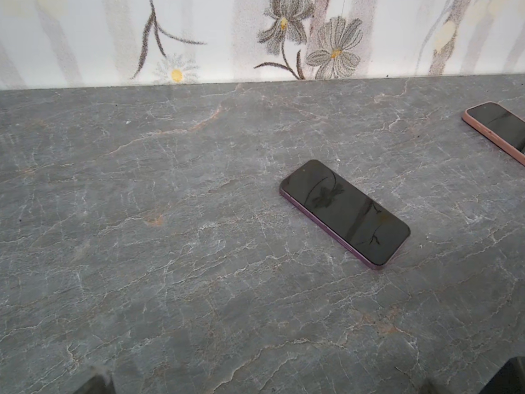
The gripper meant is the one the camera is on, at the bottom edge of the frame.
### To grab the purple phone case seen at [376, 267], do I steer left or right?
right

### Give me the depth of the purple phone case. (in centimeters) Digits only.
31.3

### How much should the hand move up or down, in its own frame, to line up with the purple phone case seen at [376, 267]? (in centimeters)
down by 9.7

